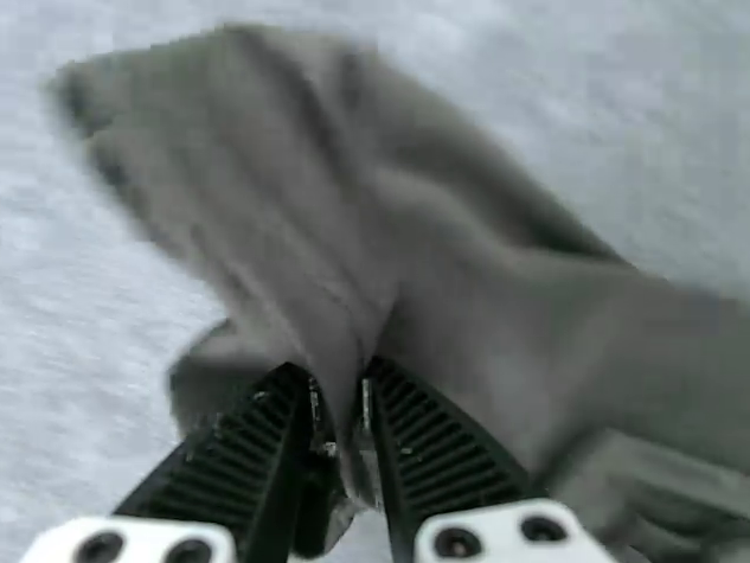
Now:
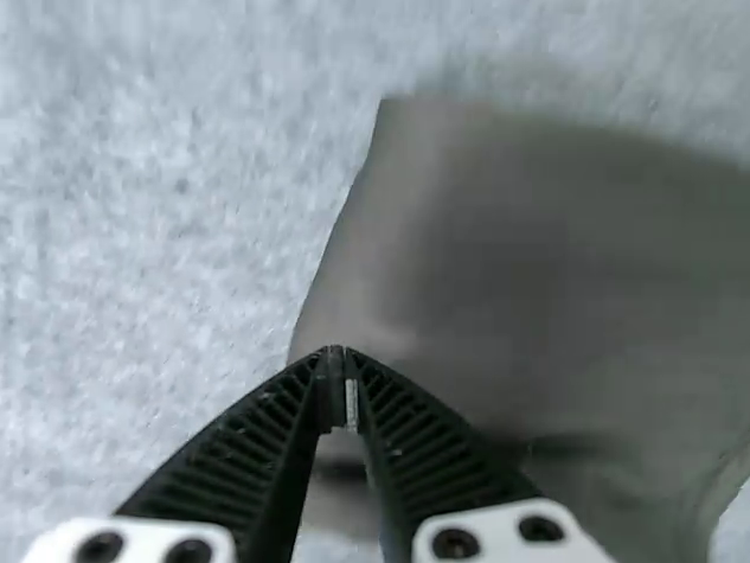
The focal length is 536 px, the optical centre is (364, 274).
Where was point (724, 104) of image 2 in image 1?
out of view
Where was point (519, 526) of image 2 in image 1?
on the gripper
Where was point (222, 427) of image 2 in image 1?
on the gripper
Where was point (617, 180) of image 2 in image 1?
out of view
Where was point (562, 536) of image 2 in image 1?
on the gripper
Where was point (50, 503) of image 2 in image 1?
out of view
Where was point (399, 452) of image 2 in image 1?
on the gripper
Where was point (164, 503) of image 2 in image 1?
on the gripper
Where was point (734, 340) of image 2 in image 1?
out of view
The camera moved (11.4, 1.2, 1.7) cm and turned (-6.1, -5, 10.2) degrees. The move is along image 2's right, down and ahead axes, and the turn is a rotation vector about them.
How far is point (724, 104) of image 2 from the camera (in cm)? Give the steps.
Match in image 1: out of view, so can't triangulate
Depth by eye ≈ 14.6 cm
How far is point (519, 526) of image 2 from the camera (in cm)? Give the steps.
Match in image 1: it moves with the camera, so can't triangulate
Depth by eye ≈ 7.5 cm
